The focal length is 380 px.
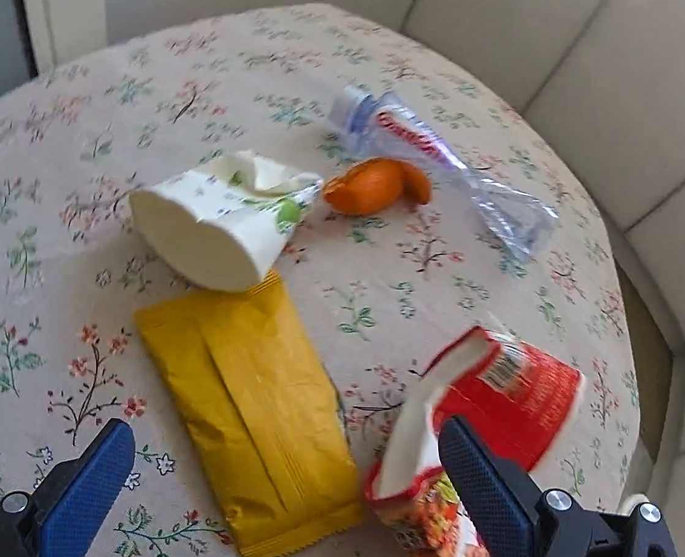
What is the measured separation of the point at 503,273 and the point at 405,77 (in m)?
0.217

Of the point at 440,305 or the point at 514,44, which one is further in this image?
the point at 514,44

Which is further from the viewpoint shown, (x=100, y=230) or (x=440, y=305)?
(x=440, y=305)

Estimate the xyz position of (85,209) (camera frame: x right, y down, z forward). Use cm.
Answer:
(-14.8, -4.5, 18.4)

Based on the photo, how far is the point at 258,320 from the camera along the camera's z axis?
6.80 inches

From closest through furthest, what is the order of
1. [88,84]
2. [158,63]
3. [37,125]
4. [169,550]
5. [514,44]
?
1. [169,550]
2. [37,125]
3. [88,84]
4. [158,63]
5. [514,44]

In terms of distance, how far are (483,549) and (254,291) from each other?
0.164 meters

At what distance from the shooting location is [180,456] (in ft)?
0.472

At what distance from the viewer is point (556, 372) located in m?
0.164

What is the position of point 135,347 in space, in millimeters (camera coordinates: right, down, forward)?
(-98, 32, 160)

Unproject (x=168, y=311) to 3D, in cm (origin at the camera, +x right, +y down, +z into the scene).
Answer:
(-8.2, 1.5, 16.7)

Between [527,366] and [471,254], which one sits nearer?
[527,366]

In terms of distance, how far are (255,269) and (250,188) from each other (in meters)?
0.061

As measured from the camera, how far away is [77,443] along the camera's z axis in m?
0.129

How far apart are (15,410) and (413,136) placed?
270 millimetres

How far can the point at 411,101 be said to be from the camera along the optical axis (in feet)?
1.062

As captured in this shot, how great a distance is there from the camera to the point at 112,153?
0.208 meters

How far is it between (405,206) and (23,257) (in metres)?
0.247

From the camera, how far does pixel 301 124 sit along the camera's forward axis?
0.271 meters

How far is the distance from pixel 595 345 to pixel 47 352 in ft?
1.281

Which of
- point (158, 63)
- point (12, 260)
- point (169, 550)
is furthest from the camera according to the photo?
point (158, 63)

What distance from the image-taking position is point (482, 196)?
0.767 ft

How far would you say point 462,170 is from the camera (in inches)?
8.78
